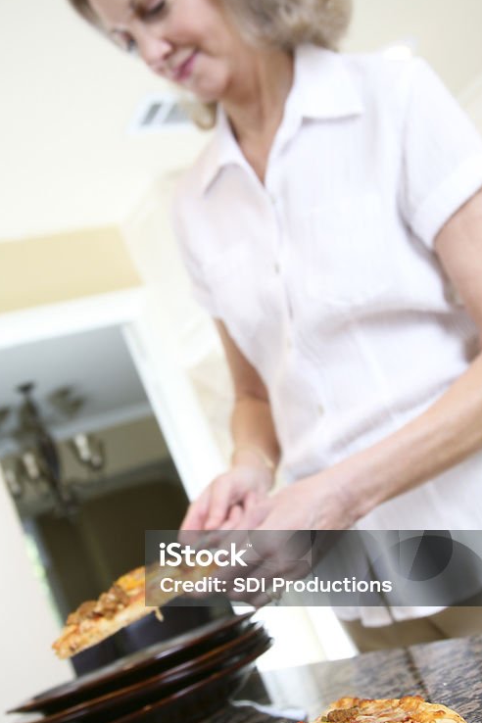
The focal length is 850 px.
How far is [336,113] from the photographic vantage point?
1066mm

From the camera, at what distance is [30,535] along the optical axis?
24.8 ft

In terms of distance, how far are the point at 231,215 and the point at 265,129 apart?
0.12 m

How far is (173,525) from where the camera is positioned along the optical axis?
792 cm

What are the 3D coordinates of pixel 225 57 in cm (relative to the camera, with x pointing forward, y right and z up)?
(116, -2, 41)

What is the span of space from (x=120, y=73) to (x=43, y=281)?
137cm

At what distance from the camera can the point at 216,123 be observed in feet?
4.47

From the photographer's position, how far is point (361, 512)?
35.1 inches

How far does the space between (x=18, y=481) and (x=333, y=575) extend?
213 inches

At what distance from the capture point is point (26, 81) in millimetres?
3143

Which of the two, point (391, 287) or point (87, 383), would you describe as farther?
point (87, 383)

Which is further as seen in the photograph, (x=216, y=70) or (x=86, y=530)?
(x=86, y=530)

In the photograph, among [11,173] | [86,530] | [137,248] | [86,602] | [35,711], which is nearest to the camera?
[35,711]

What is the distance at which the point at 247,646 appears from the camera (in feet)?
2.91

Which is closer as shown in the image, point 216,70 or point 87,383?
point 216,70

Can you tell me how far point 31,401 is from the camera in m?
6.29

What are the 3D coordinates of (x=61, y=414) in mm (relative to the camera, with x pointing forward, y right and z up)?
(7055, -1509, -449)

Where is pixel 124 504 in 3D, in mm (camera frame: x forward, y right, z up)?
(7784, -1078, -1323)

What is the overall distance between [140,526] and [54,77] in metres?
5.42

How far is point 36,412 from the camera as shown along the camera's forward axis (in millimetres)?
5819

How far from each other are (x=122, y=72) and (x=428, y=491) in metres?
2.72

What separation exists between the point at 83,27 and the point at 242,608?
8.00ft

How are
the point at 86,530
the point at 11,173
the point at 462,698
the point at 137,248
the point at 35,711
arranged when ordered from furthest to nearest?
1. the point at 86,530
2. the point at 137,248
3. the point at 11,173
4. the point at 35,711
5. the point at 462,698
